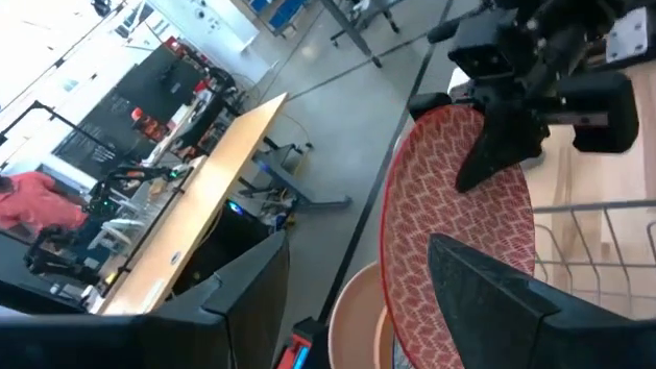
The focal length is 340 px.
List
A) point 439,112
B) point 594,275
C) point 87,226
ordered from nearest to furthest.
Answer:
point 439,112
point 594,275
point 87,226

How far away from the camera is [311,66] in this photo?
468.3cm

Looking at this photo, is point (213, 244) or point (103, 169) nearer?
point (213, 244)

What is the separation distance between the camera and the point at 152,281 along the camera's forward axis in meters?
1.644

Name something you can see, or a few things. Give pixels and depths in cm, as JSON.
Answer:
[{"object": "red plate", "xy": [436, 217], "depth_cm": 26.5}, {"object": "pink plate", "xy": [358, 314], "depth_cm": 40.4}]

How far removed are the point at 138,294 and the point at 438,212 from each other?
72.52 inches

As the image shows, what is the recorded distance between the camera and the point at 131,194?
254.1 cm

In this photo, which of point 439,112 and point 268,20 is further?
point 268,20

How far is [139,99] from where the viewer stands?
2.491 m

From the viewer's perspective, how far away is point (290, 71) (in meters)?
5.151

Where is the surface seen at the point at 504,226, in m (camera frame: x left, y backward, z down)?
(-0.158, -0.301, 0.038)

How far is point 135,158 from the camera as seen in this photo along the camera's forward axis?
2.733 meters

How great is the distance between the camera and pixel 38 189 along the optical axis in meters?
2.325

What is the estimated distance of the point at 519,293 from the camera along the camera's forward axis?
0.066 metres

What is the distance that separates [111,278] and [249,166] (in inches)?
62.57

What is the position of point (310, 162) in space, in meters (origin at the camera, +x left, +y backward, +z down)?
(0.159, -3.038, -0.201)

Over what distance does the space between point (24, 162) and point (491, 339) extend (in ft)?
10.592

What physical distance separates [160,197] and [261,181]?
95.4 cm
